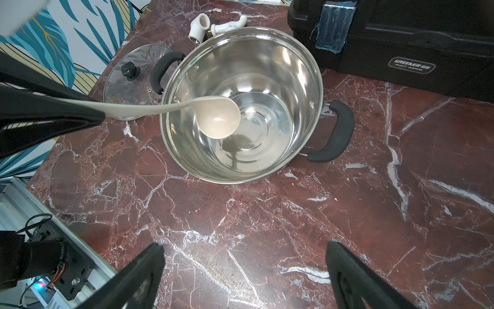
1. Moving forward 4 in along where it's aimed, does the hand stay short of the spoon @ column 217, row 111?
yes
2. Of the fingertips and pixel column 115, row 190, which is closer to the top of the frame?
pixel column 115, row 190
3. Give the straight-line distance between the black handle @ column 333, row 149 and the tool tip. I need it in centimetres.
about 16.8 cm
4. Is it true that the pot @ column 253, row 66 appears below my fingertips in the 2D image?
no
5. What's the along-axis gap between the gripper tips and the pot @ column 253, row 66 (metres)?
about 0.314 m
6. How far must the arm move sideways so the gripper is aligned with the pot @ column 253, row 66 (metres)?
0.018 m to the right
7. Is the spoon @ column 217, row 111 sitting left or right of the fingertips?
left
